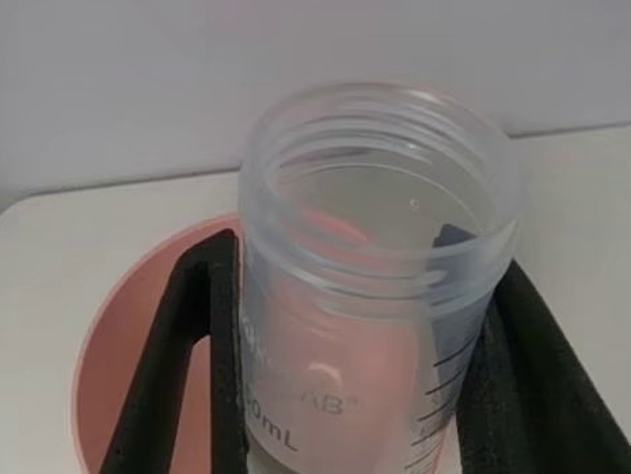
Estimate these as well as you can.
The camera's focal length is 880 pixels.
Q1. Straight-line distance, point 289,59 to point 94,223, in millimetres? A rough figure will do.
A1. 161 mm

Q2. How far back from the lens is point 601,201, in millimetres? A rough figure will do.
A2. 427 mm

Q3. Looking at this photo, what's the depth of point 527,254, in millimetres? A rough figure will do.
A3. 424 mm

Q4. Report the depth value at point 86,78. Measure in millimetres. A rough figure will do.
A4. 390 mm

Q5. Of point 566,322 and point 94,223, which lies nearer to the camera?
A5. point 566,322

Q6. For this image, determine the depth of point 571,76. Measure in millimetres. A rough figure will do.
A6. 404 mm

Q7. From the camera, how far is point 289,59, in millimetres? A rough figure will do.
A7. 385 mm

